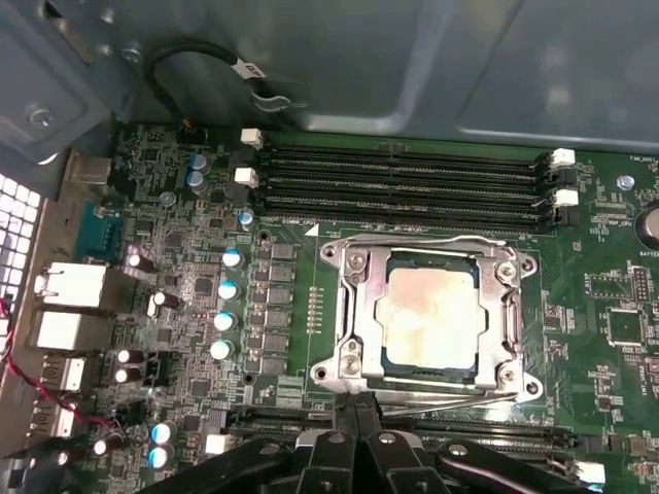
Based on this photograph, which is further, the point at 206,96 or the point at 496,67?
the point at 206,96

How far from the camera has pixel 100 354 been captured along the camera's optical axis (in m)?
0.180

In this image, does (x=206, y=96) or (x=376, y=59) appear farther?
(x=206, y=96)

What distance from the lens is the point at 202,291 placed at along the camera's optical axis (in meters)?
0.190

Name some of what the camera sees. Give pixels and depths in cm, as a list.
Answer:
- socket (350,314): 18.3 cm
- cpu (431,314): 18.0 cm

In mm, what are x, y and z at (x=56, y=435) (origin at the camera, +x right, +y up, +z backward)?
(-110, -75, -164)

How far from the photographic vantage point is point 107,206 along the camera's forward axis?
0.647 ft

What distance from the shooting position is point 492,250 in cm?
19.2

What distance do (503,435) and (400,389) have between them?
1.85 inches

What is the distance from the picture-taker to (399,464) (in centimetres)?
9.6

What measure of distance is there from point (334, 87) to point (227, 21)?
0.054 metres

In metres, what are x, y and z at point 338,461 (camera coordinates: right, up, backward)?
(0.003, -0.051, -0.098)

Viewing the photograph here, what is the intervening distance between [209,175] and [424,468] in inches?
6.44

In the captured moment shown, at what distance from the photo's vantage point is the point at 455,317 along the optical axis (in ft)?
0.590

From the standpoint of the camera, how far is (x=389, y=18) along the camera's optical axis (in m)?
0.141

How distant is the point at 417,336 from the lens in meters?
0.178

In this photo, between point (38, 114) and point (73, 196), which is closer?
point (38, 114)

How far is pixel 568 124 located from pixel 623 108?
0.83 inches
